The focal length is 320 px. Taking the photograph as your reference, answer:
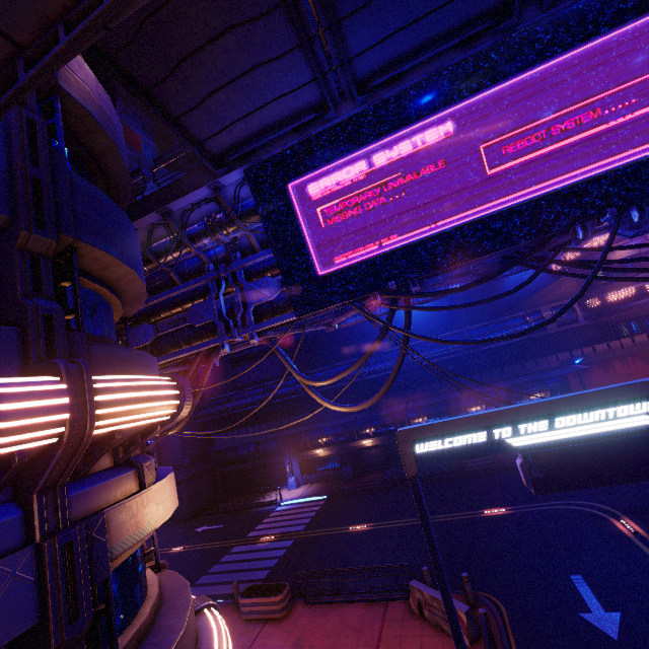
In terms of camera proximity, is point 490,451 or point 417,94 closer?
point 417,94

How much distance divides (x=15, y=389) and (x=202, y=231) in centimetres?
857

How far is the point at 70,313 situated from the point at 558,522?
20.7 m

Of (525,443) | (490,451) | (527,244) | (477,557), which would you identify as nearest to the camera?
(525,443)

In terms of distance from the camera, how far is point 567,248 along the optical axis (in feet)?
28.5

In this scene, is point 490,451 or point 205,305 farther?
point 490,451

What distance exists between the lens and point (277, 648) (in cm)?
1178

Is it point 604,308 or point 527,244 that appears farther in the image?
point 604,308

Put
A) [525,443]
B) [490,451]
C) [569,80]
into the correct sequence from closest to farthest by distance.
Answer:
[525,443] < [569,80] < [490,451]

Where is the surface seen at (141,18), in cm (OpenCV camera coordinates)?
(-329, -549, 583)

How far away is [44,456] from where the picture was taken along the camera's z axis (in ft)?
11.7

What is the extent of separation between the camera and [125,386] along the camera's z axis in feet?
14.4

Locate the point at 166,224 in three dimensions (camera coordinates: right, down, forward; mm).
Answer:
(-5247, -3323, 10797)

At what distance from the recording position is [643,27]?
650cm

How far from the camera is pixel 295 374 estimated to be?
1011cm

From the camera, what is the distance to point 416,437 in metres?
7.11

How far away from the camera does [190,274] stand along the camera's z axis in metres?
12.1

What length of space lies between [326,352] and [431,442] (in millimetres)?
37632

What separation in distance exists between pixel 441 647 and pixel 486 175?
1378 cm

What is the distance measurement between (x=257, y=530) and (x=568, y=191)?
2682 centimetres

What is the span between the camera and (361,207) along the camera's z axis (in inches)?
332

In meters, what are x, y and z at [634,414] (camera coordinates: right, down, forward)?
(5.70, 1.65, 5.97)

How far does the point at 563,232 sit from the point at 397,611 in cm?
1402
